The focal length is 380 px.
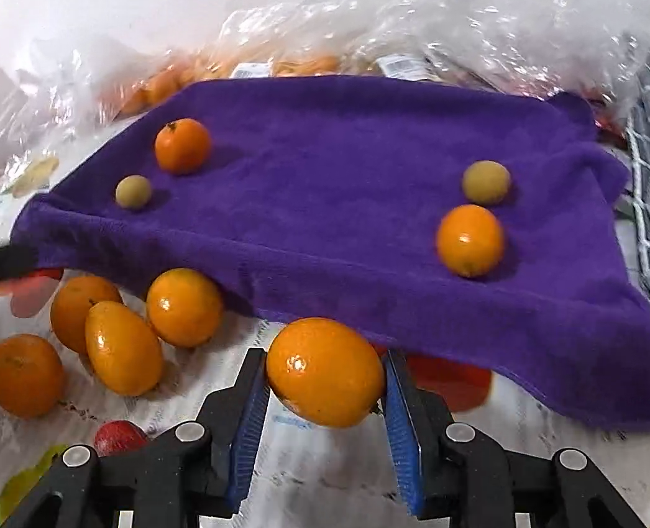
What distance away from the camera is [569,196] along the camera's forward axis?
175mm

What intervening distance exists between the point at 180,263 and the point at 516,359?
5.67 inches

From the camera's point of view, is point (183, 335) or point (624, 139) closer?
point (183, 335)

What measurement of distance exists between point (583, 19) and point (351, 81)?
0.680 feet

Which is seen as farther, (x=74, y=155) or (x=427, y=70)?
(x=74, y=155)

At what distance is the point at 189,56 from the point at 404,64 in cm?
29.0

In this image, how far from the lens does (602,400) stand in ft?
0.355

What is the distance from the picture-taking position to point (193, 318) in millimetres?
146

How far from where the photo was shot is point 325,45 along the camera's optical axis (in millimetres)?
355

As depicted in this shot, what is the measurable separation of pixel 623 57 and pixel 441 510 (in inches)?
12.82

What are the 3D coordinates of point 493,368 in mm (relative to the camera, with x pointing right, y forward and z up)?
(66, 136, -41)

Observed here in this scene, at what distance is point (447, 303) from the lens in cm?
12.9

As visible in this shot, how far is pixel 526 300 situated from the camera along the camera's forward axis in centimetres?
11.8

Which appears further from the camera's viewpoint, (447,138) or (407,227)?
(447,138)

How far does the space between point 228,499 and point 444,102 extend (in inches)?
11.44

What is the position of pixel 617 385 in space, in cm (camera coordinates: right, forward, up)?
(10.8, 10.6, -4.5)

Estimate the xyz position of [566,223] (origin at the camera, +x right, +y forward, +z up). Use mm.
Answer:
(123, 166, 20)

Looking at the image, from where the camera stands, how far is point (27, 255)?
14.0 centimetres

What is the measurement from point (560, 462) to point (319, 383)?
0.066 meters

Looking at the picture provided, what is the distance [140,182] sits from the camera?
0.229 meters

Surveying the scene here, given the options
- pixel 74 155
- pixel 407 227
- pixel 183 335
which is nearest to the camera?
pixel 183 335

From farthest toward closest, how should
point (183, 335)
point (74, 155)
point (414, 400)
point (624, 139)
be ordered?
1. point (74, 155)
2. point (624, 139)
3. point (183, 335)
4. point (414, 400)

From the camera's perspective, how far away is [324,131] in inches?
11.37
